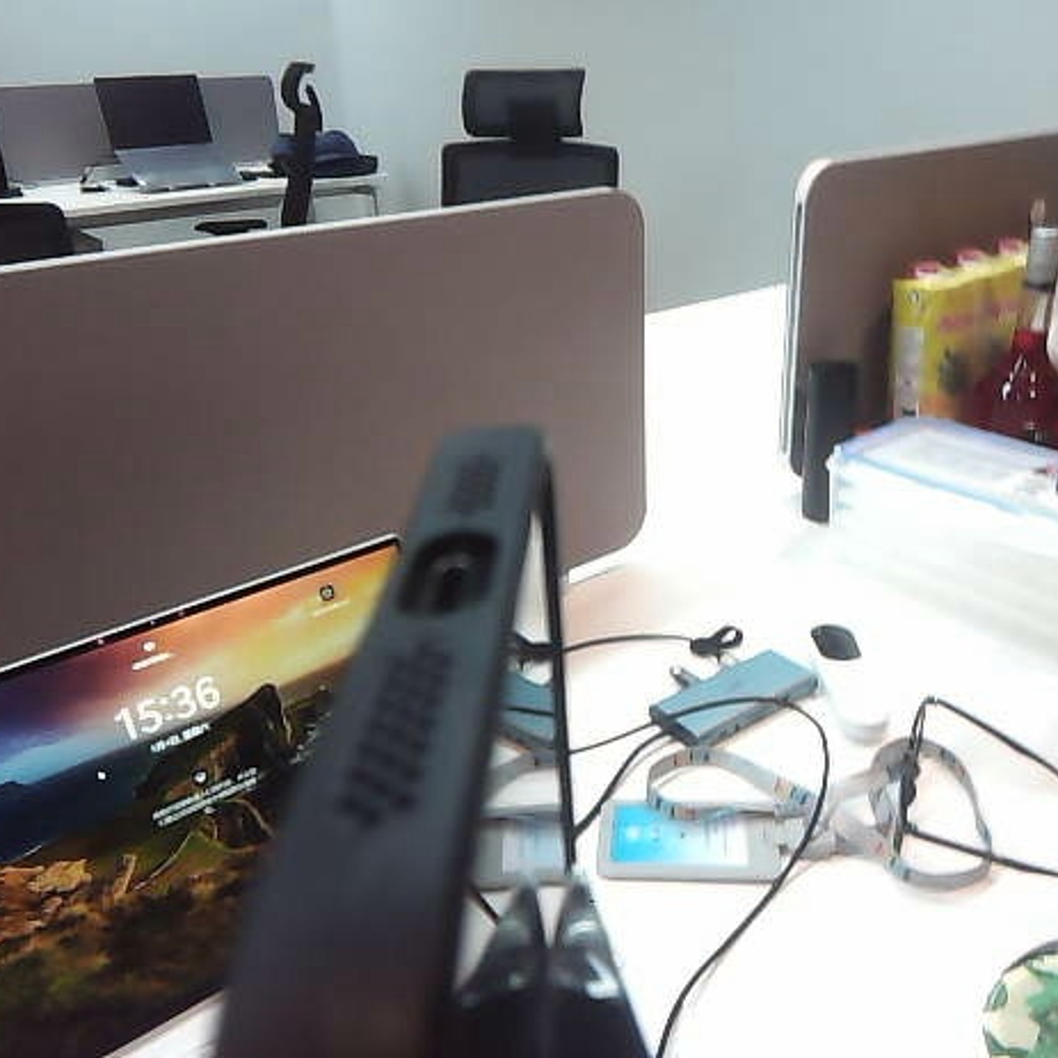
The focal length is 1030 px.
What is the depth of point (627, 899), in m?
0.601
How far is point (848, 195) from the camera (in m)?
0.996
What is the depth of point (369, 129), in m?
4.639
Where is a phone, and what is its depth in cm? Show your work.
Pixel: (647, 842)
Opposite edges: (599, 839), (775, 844)
Apparent size = √((775 − 599)² + (844 − 839)²) = 176 px
True size ≈ 10.7 cm
Depth = focal length × true size / apparent size = 1030 × 10.7 / 176 = 62.6 cm
